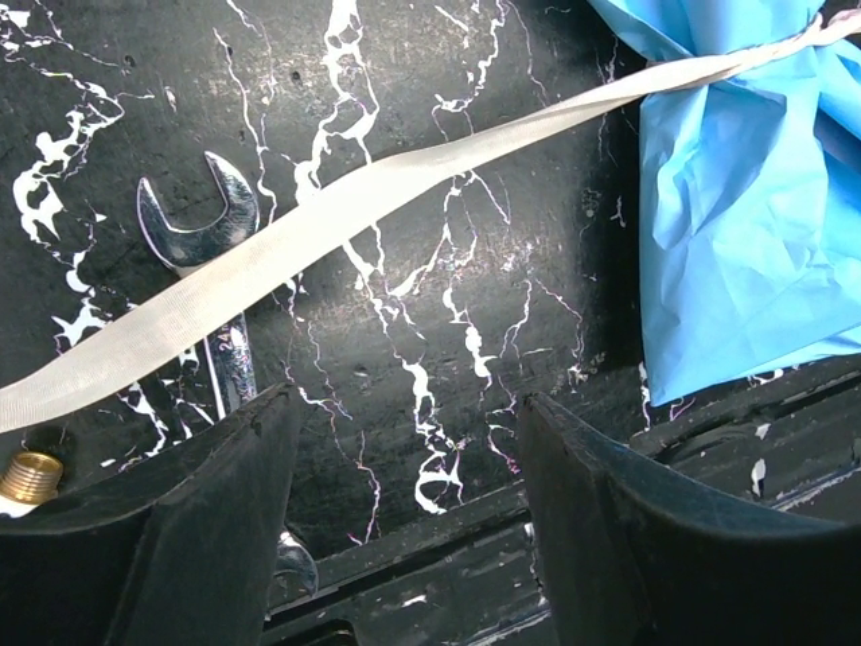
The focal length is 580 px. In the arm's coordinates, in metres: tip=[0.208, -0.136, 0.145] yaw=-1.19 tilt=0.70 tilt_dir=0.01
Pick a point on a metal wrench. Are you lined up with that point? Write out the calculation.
Metal wrench: pixel (184, 248)
Where the gripper would land if lowered straight down: (326, 303)
Offset right in the picture ≈ -0.059 m
Offset up in the picture ≈ 0.027 m
Picture right, in the arm's axes = (cos(yaw), sin(yaw)) = (cos(-1.19), sin(-1.19)) = (0.372, -0.928)
Picture up, in the arm's axes = (-sin(yaw), cos(yaw)) = (0.928, 0.372)
Move = offset right × picture right + offset up × picture up = -0.059 × (0.372, -0.928) + 0.027 × (0.928, 0.372) = (0.003, 0.065) m
Goal = tip + move = (0.208, -0.136) + (0.003, 0.065) = (0.211, -0.071) m
Distance to move = √(0.003² + 0.065²) = 0.065 m
Lined up (within 0.02 m)? 0.065 ≥ 0.02, so no
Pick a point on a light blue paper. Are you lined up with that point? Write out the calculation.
Light blue paper: pixel (799, 256)
Where the gripper would land if lowered straight down: (326, 303)
Offset right in the picture ≈ 0.183 m
Offset up in the picture ≈ 0.026 m
Picture right, in the arm's axes = (cos(yaw), sin(yaw)) = (cos(-1.19), sin(-1.19)) = (0.372, -0.928)
Picture up, in the arm's axes = (-sin(yaw), cos(yaw)) = (0.928, 0.372)
Move = offset right × picture right + offset up × picture up = 0.183 × (0.372, -0.928) + 0.026 × (0.928, 0.372) = (0.092, -0.160) m
Goal = tip + move = (0.208, -0.136) + (0.092, -0.160) = (0.300, -0.296) m
Distance to move = √(0.092² + (-0.160)²) = 0.185 m
Lined up (within 0.02 m)? 0.185 ≥ 0.02, so no
